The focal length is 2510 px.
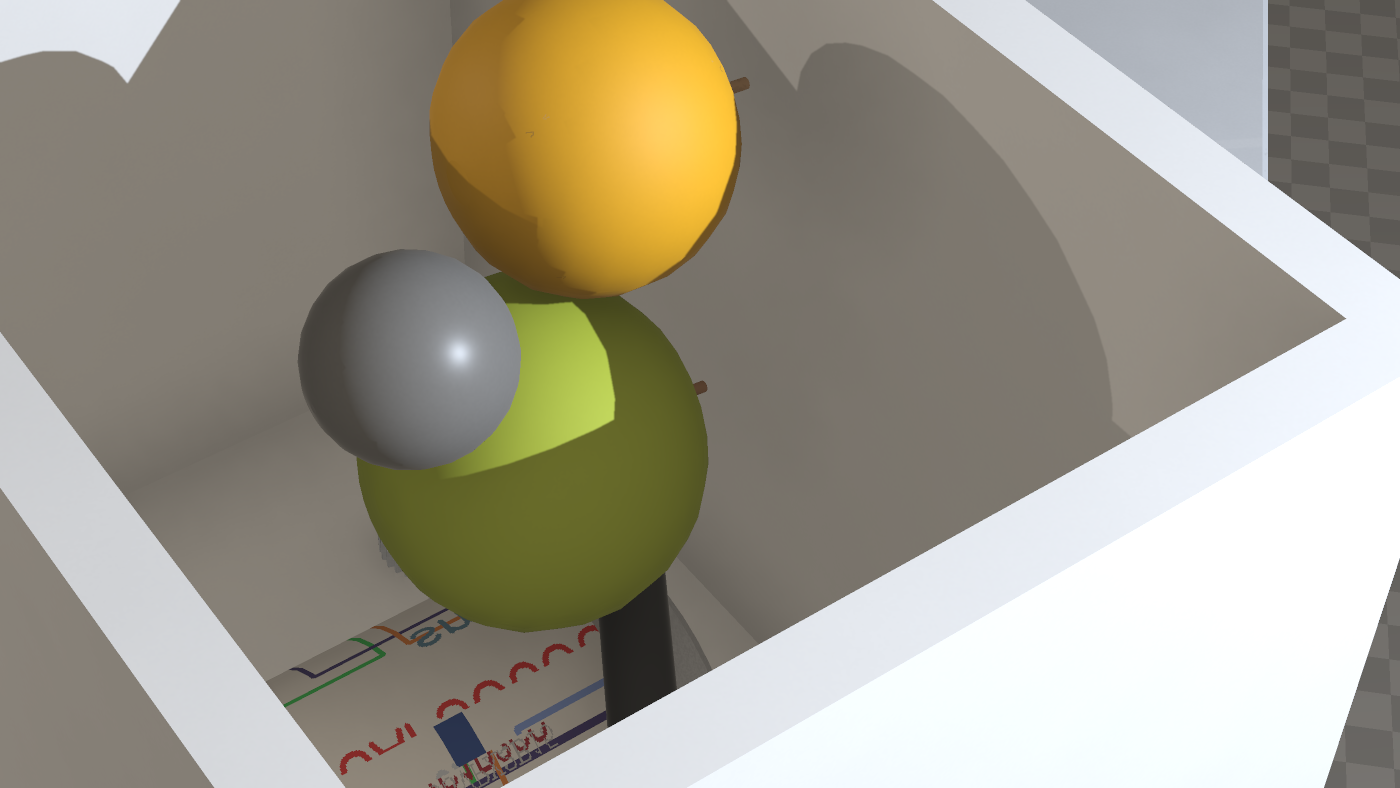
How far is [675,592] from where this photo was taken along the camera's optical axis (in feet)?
2.078

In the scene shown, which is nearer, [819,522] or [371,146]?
[819,522]

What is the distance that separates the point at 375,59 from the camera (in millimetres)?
614

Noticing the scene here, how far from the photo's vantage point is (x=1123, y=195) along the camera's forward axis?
0.425 meters

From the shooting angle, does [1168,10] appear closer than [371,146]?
No

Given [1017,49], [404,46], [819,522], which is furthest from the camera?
[404,46]

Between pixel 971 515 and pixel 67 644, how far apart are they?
20.7 cm

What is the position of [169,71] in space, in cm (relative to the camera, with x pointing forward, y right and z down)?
(57.8, -12.2, -7.4)

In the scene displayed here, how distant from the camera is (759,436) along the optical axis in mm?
575

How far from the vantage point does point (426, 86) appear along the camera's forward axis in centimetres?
63.0

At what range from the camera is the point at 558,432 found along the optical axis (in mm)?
467

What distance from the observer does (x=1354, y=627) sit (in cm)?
43.2

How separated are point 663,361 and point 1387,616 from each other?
1.216 meters

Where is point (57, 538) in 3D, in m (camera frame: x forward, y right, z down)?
(0.353, -0.090, 0.020)

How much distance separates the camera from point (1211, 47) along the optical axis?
31.71 inches

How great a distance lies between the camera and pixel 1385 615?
160.7 cm

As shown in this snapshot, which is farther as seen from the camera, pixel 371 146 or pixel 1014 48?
pixel 371 146

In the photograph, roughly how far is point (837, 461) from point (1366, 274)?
17.2 cm

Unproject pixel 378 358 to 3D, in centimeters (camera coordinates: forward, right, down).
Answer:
(43.3, -5.5, -0.6)

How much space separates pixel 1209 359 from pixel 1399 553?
0.151 ft

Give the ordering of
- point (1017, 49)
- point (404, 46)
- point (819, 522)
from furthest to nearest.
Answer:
point (404, 46), point (819, 522), point (1017, 49)

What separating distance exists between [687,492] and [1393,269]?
1.456 meters

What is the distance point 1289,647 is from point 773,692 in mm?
122
